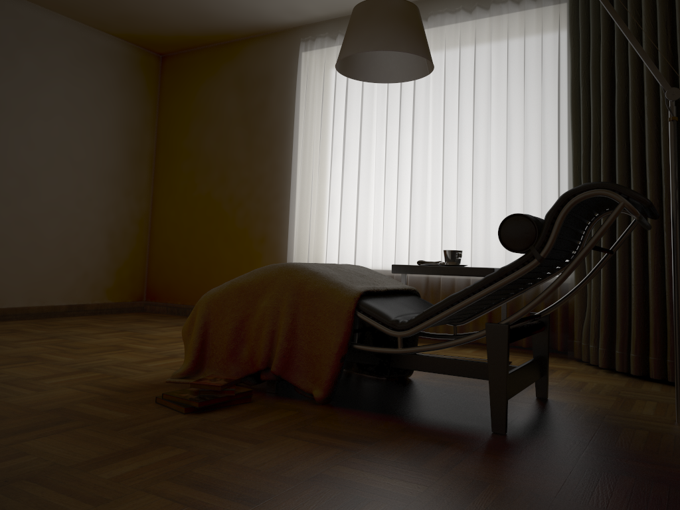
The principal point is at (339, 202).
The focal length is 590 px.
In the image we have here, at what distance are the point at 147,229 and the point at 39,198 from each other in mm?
1102

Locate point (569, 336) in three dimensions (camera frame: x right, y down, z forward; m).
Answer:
(1.36, 0.80, 3.49)

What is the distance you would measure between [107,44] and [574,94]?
3946 mm

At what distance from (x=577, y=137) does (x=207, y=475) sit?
9.45 ft

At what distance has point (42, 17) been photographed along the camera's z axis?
4.70m

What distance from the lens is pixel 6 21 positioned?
4.45 metres

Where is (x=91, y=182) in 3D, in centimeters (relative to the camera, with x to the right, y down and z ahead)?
(-214, -17, 505)

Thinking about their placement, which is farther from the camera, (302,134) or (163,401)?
(302,134)

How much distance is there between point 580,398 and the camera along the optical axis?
7.84 feet

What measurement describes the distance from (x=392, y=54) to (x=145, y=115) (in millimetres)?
3409

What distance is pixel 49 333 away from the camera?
3.78 meters

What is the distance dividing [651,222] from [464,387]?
125 centimetres

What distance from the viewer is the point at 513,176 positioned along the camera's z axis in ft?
12.4

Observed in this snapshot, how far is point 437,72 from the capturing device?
410 centimetres

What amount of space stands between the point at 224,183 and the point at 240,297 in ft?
9.29

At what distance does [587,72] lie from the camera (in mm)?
3410

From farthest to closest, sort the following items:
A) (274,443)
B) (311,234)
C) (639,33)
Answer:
(311,234)
(639,33)
(274,443)

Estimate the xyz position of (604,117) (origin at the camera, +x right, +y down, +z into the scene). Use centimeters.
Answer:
(144, -46, 320)

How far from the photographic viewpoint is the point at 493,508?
4.17 feet

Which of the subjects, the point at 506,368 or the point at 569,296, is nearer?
the point at 506,368

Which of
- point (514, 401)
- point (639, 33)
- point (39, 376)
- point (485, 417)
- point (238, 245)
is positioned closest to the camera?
point (485, 417)

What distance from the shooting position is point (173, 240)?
5.39 meters
